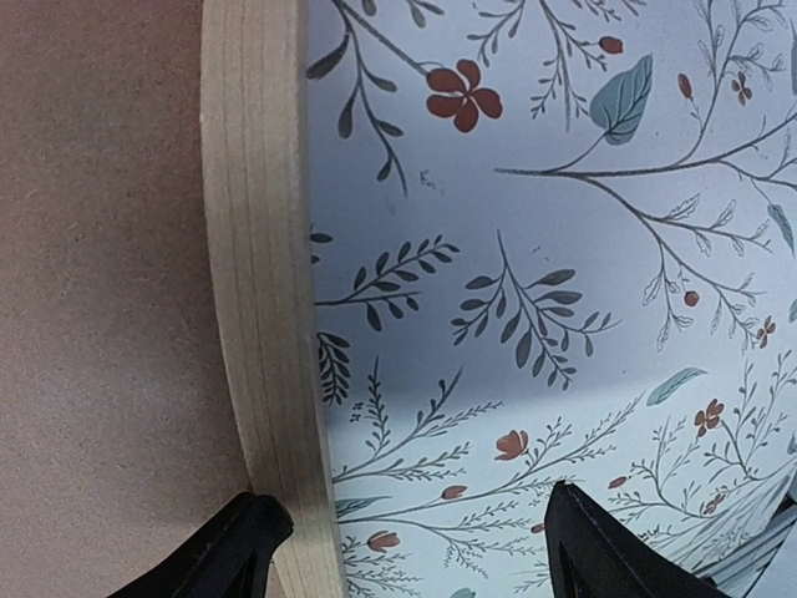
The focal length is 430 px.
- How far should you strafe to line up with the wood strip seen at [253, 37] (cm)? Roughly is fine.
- Left by 3 cm.
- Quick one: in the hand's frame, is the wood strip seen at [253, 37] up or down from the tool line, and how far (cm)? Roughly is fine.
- Up by 10 cm.
